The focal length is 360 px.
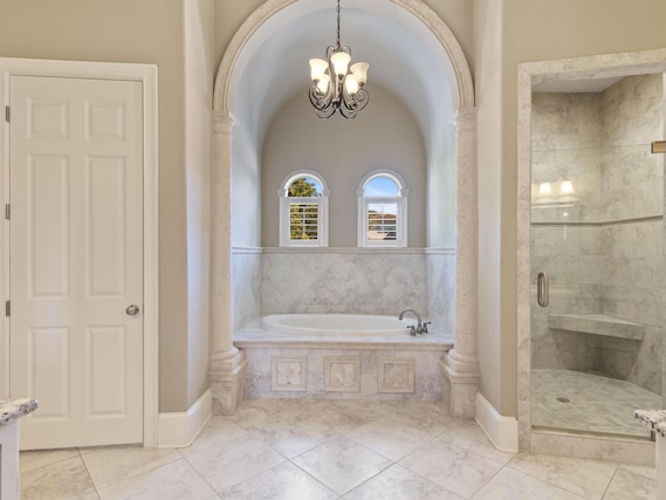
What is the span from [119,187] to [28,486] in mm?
1746

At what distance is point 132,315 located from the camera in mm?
2317

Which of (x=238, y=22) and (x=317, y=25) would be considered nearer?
(x=238, y=22)

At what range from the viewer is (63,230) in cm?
228

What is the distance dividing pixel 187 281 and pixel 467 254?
2050mm

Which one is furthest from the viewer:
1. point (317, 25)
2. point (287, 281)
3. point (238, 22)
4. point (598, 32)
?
point (287, 281)

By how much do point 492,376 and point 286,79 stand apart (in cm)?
380

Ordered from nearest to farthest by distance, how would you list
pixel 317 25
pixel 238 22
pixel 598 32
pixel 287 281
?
pixel 598 32, pixel 238 22, pixel 317 25, pixel 287 281

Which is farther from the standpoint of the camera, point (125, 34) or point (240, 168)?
point (240, 168)

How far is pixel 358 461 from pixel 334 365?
977 mm

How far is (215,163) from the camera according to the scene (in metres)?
2.85

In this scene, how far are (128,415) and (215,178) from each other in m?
1.76

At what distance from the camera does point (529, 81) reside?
2.29 m

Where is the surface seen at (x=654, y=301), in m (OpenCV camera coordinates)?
(2.22, 0.36, 2.51)

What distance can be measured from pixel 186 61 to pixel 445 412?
317 cm

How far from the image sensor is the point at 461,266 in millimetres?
2811

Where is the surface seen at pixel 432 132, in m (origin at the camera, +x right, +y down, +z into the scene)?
(1.18, -1.39, 4.30)

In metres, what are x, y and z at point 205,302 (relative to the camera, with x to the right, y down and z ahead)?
(-0.97, 0.40, 2.72)

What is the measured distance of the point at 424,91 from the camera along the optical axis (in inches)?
161

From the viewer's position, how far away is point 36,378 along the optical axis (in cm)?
226

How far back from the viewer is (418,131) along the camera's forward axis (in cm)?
478

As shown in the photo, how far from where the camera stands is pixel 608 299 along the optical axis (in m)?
3.21
